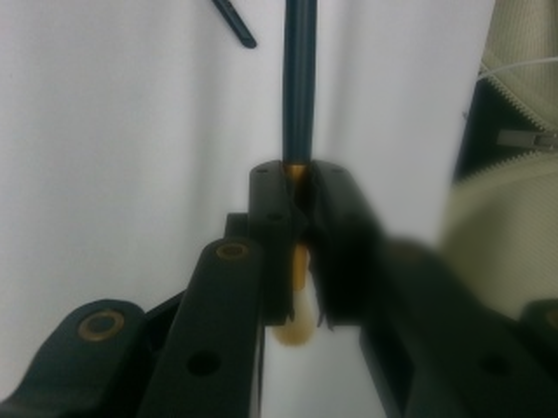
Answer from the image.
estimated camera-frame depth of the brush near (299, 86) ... 4 inches.
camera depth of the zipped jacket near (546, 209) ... 7 inches.
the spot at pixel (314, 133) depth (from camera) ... 7 inches.
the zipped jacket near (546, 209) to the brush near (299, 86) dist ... 6 inches.
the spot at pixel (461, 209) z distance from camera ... 9 inches.
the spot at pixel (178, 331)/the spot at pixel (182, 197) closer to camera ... The spot at pixel (178, 331).
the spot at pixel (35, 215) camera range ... 6 inches.
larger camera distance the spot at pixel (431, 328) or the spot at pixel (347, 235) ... The spot at pixel (347, 235).
